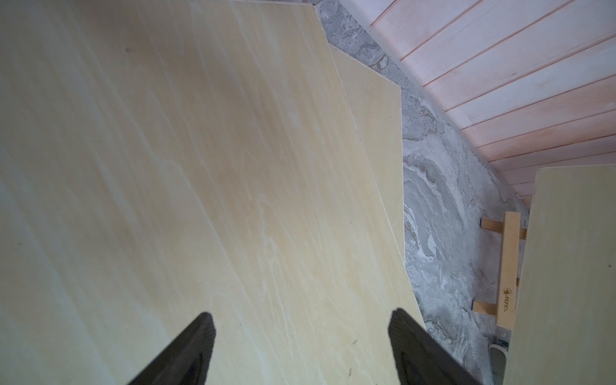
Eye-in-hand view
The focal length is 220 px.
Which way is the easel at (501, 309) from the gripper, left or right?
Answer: right
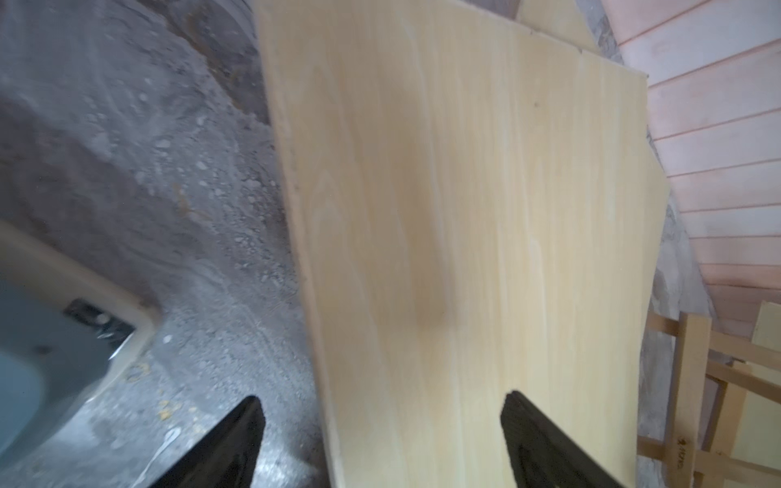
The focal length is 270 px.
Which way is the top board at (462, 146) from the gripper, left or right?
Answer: right
